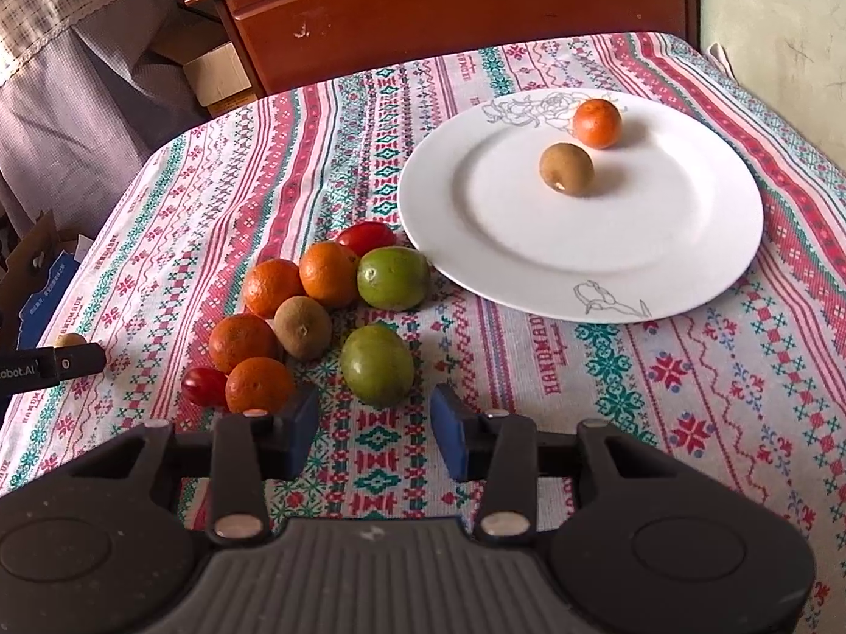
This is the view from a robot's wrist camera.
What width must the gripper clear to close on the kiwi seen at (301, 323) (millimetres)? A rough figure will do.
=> Approximately 25 mm
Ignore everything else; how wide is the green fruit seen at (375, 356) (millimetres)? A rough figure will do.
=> Approximately 32 mm
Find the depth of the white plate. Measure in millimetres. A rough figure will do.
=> Approximately 186 mm
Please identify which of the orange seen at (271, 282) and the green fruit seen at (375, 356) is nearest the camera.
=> The green fruit
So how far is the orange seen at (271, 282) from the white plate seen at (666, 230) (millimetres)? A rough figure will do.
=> Approximately 195 mm
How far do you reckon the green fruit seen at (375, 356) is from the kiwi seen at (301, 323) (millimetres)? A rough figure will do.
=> Approximately 44 mm
